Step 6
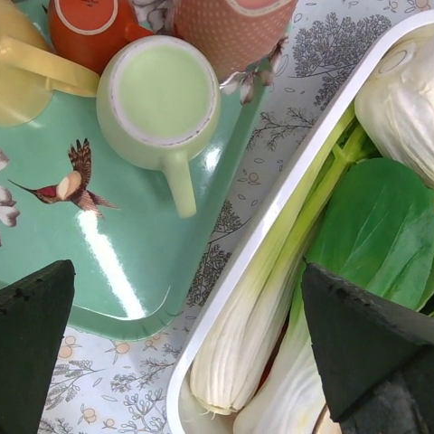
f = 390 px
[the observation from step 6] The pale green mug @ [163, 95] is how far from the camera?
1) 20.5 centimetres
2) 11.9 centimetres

1) 20.5 centimetres

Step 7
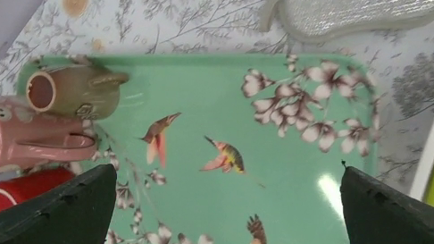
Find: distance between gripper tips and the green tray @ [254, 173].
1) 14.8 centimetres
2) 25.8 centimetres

2) 25.8 centimetres

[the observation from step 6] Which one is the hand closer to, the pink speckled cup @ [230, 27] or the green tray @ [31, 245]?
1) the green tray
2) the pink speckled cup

2) the pink speckled cup

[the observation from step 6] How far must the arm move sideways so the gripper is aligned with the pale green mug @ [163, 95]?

left by 1.3 centimetres

